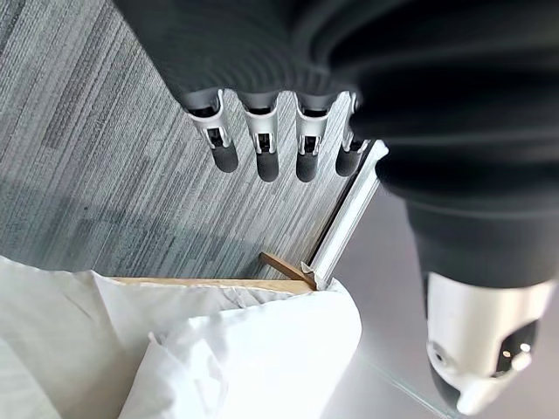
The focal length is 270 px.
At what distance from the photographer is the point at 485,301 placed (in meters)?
0.07

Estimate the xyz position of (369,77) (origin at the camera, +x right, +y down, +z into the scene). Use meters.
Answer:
(0.018, -0.032, 0.059)

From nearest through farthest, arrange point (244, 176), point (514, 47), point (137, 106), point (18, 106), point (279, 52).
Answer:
point (514, 47) → point (279, 52) → point (18, 106) → point (137, 106) → point (244, 176)

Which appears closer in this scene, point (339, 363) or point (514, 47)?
point (514, 47)

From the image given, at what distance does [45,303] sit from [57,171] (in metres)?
0.37

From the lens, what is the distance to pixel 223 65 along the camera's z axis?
0.07 metres

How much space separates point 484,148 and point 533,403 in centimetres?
180.0

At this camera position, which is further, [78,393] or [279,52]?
[78,393]

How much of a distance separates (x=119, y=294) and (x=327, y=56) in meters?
0.46

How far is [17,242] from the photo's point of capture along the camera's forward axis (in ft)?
1.87

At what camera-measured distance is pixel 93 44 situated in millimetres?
522

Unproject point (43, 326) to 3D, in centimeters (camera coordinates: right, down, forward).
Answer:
(-26.2, 11.2, 29.3)

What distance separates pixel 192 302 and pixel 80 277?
17.9 centimetres

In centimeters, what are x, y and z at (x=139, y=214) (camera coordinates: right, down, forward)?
(-39.7, -2.6, 74.1)

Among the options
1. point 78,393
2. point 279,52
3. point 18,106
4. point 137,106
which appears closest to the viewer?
point 279,52

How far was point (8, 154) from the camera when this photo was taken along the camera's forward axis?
0.50 metres

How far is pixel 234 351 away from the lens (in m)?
0.36

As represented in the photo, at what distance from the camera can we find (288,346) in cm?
49.3

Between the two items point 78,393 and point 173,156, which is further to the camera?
point 173,156

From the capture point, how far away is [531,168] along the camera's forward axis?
0.05m

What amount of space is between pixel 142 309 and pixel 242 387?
0.634 ft

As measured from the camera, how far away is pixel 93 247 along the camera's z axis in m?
0.69

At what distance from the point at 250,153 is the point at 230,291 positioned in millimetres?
523
